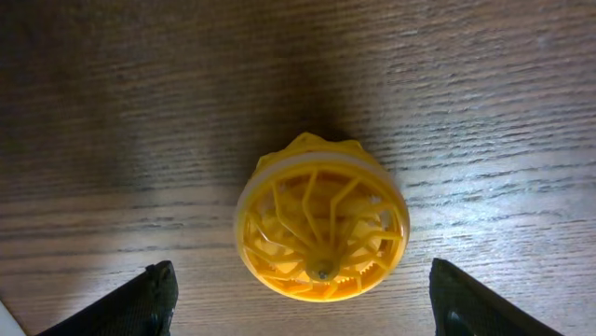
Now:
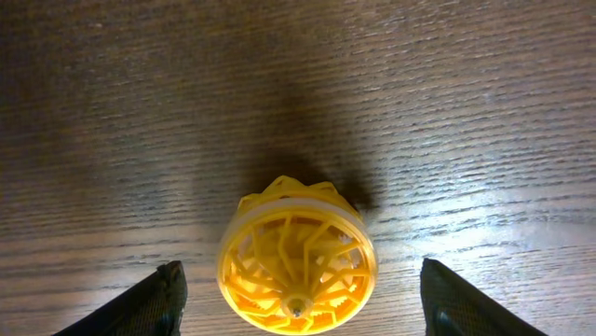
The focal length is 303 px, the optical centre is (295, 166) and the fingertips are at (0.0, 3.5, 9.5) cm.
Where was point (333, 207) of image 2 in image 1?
[363, 163]
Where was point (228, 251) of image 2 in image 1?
[247, 210]
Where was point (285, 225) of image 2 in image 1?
[310, 181]
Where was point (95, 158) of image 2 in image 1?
[103, 113]
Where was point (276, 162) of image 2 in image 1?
[298, 118]
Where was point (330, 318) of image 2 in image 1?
[354, 284]
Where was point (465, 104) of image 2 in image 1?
[514, 50]
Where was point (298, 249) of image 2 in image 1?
[323, 208]
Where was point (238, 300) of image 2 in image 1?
[257, 263]
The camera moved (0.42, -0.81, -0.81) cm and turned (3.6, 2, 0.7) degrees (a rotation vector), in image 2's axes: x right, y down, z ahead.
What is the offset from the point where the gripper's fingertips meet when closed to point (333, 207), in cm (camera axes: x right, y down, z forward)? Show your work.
Same point in image 1: (363, 163)
Lens distortion: small
With the camera's turn undone = (363, 163) rotated by (-3.6, -2, -0.7) degrees = (352, 181)
Disparity in y = 181 − 207 = -26 px
Pixels from centre = 181 − 166 = 15 px
Depth = (focal length × move down − pixels from centre × move ahead) / disparity = (303 × (-0.81) − 15 × (-0.81)) / (-26) = (-245.43 − (-12.15)) / (-26) = -233.28 / (-26) = 9.0 cm
Right of the camera = (x − centre x) × depth / focal length = (333 − 295) × 9.0 / 303 = 1.1 cm
Down from the camera = (y − centre y) × depth / focal length = (207 − 166) × 9.0 / 303 = 1.2 cm
From the fingertips = (right, down, depth) − fingertips = (1.1, 1.2, 9.0) − (0.0, 3.5, 9.5) = (1.1, -2.3, -0.5) cm
Is that point where the fingertips would close? no
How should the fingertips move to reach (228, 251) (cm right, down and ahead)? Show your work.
Same point in image 1: (247, 210)
Lens distortion: small
With the camera's turn undone = (247, 210) rotated by (-3.6, -2, -0.7) degrees = (236, 231)
Disparity in y = 231 − 251 = -20 px
Pixels from centre = 231 − 166 = 65 px
Depth = (focal length × move down − pixels from centre × move ahead) / disparity = (303 × (-0.81) − 65 × (-0.81)) / (-20) = (-245.43 − (-52.65)) / (-20) = -192.78 / (-20) = 9.6 cm
Right of the camera = (x − centre x) × depth / focal length = (228 − 295) × 9.6 / 303 = -2.1 cm
Down from the camera = (y − centre y) × depth / focal length = (251 − 166) × 9.6 / 303 = 2.7 cm
From the fingertips = (right, down, depth) − fingertips = (-2.1, 2.7, 9.6) − (0.0, 3.5, 9.5) = (-2.1, -0.8, 0.1) cm
Is that point where the fingertips would close? maybe
